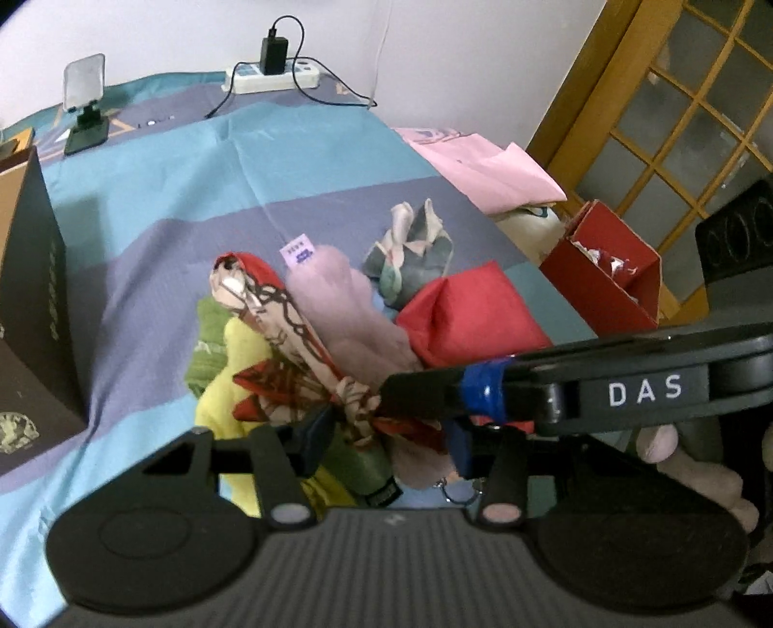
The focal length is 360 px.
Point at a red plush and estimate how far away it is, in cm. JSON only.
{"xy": [468, 317], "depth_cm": 22.3}
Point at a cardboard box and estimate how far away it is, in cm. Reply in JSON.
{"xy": [623, 306], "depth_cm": 44.4}
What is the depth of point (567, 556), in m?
0.045
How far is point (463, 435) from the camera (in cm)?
10.7
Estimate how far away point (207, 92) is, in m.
0.463
